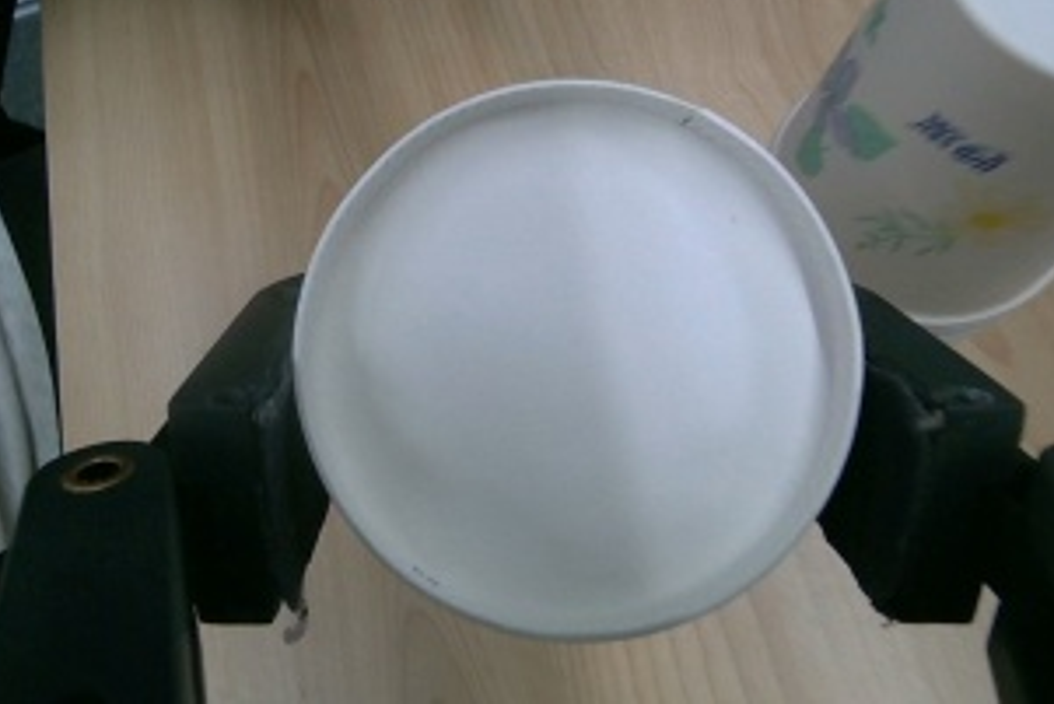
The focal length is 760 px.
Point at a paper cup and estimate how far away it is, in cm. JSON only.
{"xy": [576, 355], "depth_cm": 8.0}
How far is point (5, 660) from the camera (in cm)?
5.1
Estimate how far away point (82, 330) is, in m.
0.315
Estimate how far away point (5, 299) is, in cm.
35.6
